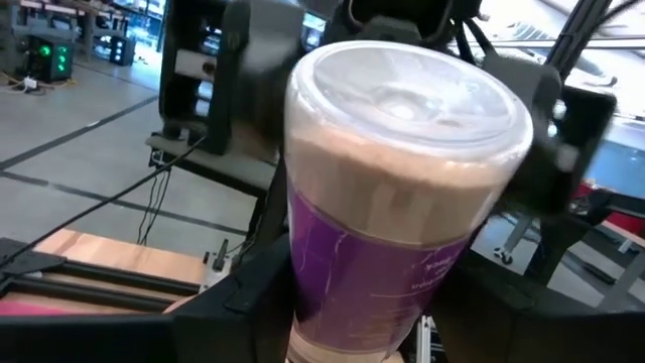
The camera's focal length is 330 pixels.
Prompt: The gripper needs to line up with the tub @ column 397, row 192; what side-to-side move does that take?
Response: Right 0.2 cm

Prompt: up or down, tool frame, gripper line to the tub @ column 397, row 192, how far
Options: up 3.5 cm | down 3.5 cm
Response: up 3.5 cm

